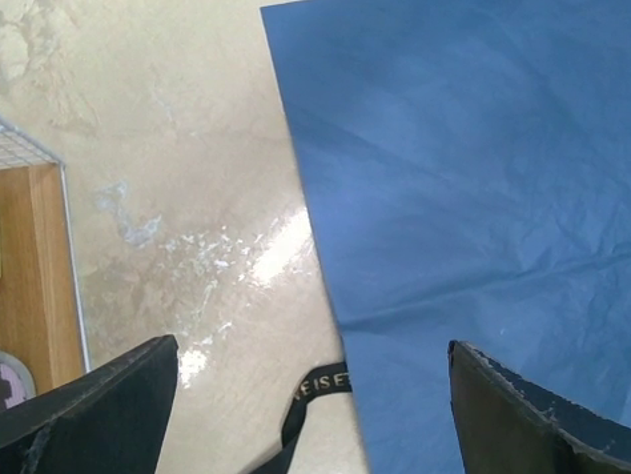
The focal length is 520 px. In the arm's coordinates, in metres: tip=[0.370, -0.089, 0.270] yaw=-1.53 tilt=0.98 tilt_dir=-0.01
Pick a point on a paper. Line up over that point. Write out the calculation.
Paper: pixel (525, 141)
Going straight down, the gripper lands at: (298, 343)
Gap right in the picture ≈ 0.192 m
Gap up in the picture ≈ 0.171 m
Picture right, in the arm's axes = (cos(yaw), sin(yaw)) = (cos(-1.53), sin(-1.53)) = (0.041, -0.999)
Picture up, in the arm's axes = (-sin(yaw), cos(yaw)) = (0.999, 0.041)
Move = gap right × picture right + gap up × picture up = 0.192 × (0.041, -0.999) + 0.171 × (0.999, 0.041) = (0.179, -0.185) m
Goal = tip + move = (0.370, -0.089) + (0.179, -0.185) = (0.549, -0.274) m
Distance to move = √(0.179² + (-0.185)²) = 0.257 m
Already lined up (within 0.02 m)? 0.257 ≥ 0.02, so no
